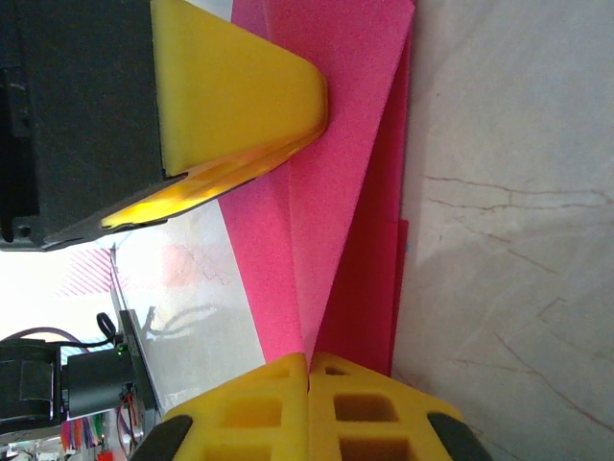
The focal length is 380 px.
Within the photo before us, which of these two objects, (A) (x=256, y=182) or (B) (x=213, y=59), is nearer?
(B) (x=213, y=59)

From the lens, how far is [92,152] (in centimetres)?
7.6

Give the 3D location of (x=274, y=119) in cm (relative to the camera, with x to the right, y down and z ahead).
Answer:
(-0.6, -2.4, 8.1)

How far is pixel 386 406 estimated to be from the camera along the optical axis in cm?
7.0

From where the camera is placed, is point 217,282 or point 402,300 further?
point 217,282

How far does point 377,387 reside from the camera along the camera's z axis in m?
0.07

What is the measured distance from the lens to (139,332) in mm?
405

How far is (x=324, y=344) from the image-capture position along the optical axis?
9.4 cm

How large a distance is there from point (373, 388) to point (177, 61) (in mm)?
73

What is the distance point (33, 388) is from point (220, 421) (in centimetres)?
38.1

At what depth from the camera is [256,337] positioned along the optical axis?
0.15 m

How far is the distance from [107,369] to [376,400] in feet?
1.32

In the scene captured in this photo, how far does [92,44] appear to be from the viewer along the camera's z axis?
0.07 m

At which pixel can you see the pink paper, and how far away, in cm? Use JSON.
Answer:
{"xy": [354, 145], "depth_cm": 8.5}

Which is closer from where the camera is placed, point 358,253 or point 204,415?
point 204,415

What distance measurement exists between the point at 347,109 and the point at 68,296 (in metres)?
0.73

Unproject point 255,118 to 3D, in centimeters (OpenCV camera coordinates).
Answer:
(-1.0, -2.4, 7.9)

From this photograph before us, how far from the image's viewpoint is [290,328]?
11.8cm
